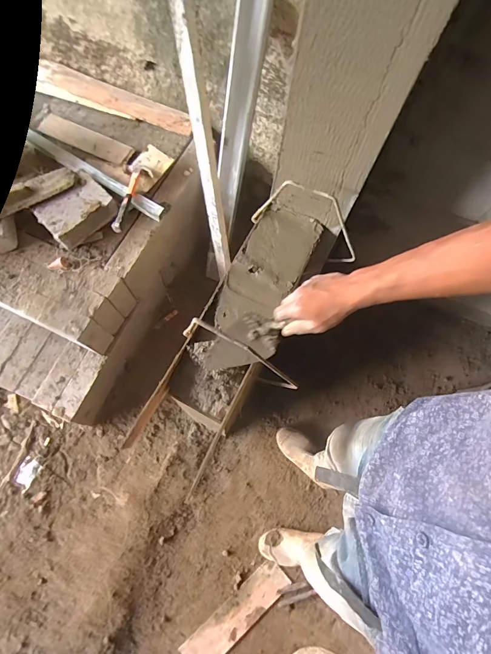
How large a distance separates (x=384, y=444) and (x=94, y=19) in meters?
1.427

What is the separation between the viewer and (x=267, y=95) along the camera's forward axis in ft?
3.546

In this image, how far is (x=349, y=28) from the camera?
1.458 ft

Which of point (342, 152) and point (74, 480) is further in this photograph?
point (74, 480)

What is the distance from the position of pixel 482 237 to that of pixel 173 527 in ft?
3.936

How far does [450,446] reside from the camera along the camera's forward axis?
33.8 cm

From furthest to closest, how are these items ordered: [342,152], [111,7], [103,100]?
[103,100], [111,7], [342,152]

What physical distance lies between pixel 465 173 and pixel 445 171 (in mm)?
48

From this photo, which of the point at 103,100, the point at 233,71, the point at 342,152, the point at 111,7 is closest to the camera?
the point at 342,152

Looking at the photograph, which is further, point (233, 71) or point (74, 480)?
point (74, 480)

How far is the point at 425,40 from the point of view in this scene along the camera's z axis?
1.363 feet

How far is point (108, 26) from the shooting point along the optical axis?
1.080 m

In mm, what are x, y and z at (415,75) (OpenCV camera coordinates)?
(222, -328, 454)

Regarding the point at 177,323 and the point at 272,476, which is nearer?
the point at 272,476

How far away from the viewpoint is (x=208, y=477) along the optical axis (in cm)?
122.1

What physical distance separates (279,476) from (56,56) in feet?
5.624

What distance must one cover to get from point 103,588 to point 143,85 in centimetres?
166.9

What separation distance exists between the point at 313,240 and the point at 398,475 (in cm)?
53.4

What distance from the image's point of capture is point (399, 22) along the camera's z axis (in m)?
0.409

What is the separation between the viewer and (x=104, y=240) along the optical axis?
109.7 cm

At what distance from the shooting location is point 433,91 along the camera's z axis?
766 mm

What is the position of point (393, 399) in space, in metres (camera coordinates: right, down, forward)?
(0.570, 0.280, 1.344)

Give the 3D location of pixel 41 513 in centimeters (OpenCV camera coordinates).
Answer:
(-67.8, 62.0, 115.8)
